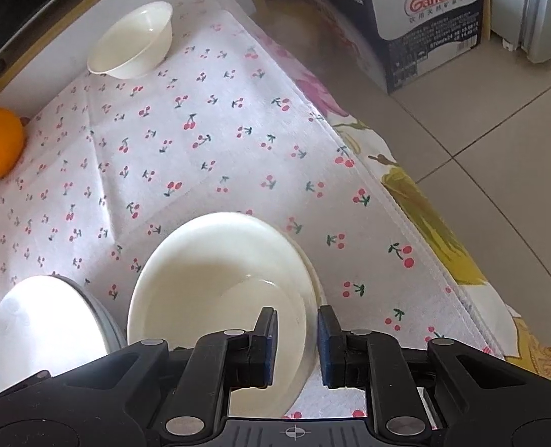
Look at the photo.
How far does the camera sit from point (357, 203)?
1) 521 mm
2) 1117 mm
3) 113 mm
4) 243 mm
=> 4)
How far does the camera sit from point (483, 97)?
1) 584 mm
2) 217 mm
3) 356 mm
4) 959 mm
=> 1)
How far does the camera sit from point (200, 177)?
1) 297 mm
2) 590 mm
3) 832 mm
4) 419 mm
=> 1)
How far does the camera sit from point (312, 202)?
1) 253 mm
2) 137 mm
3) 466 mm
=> 1)
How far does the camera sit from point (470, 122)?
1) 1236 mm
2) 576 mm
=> 2)
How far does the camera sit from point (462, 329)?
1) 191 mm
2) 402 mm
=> 1)
